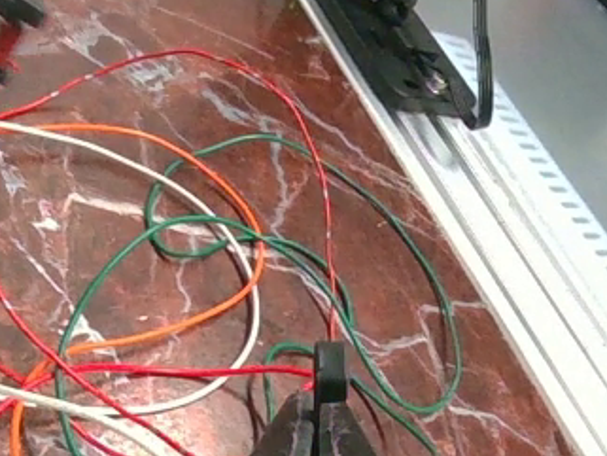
Need depth of point (587, 267) from the camera. Give it in millimeters. Roughly is fine. Digits only. Answer: 374
Need depth of point (445, 256) from the camera. Give it in millimeters. Roughly is fine. Digits only. Answer: 325
Need depth of point (324, 157) from the camera. Give it in millimeters. Roughly is fine. Digits only. Answer: 328
Need depth of point (307, 413) from the camera. Give it in millimeters. Roughly is fine. Digits only. Answer: 131
Need depth of point (31, 78) from the camera. Give it in millimeters. Roughly is fine. Digits only. Answer: 270
Need depth of point (182, 91) from the camera. Give it in millimeters. Roughly is fine. Digits only. Answer: 309
